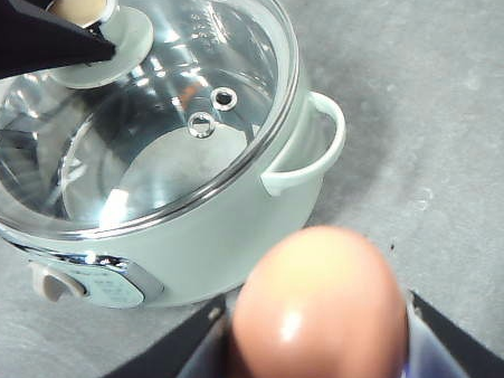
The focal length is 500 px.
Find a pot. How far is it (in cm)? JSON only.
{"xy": [144, 172], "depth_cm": 43.2}
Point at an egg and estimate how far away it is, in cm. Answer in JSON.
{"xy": [319, 334], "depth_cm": 10.2}
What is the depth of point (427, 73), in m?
0.485
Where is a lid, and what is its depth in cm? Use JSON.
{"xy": [63, 161], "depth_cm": 41.9}
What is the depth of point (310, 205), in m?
0.387
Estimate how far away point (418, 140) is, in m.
0.449
